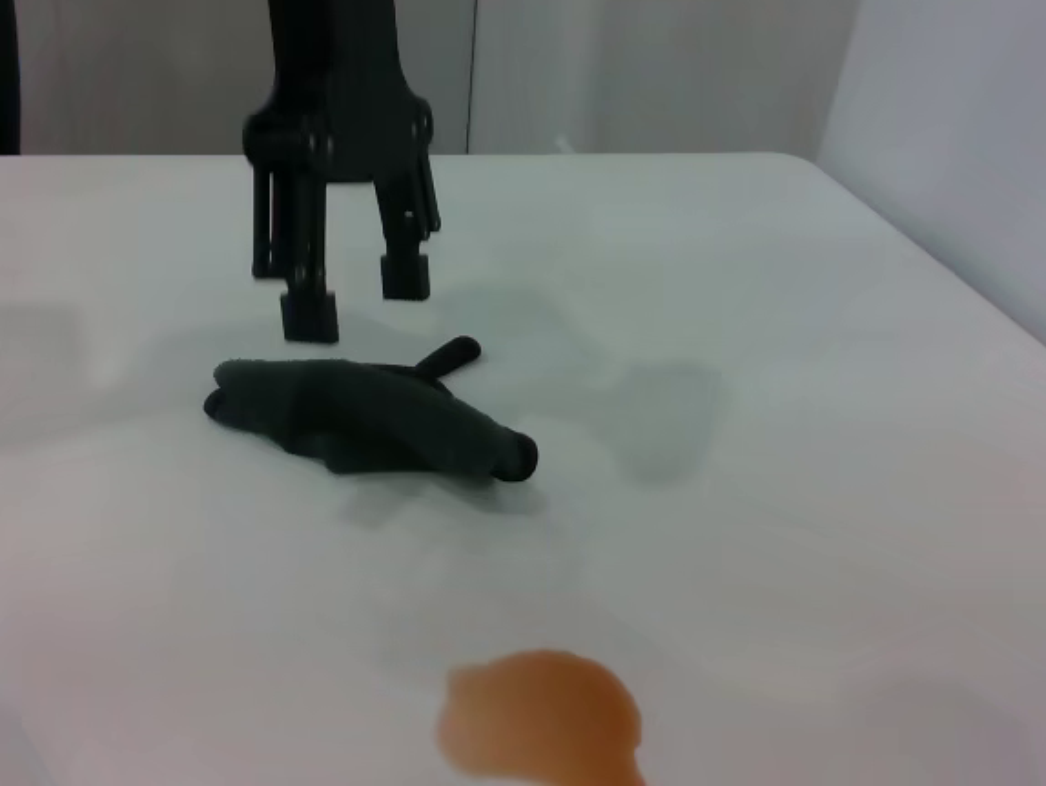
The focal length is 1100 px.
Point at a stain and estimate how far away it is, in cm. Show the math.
Location: (543, 717)
Endpoints: (440, 717), (640, 717)
Apparent span = 640 − 440 = 200 px
True span ≈ 6.5 cm
Depth = focal length × true span ÷ apparent span = 1100 × 6.5 ÷ 200 = 35.8 cm
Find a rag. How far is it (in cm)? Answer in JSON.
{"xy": [369, 422], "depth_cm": 44.1}
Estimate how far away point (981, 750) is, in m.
0.366
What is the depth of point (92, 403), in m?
0.474
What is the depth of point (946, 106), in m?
0.689
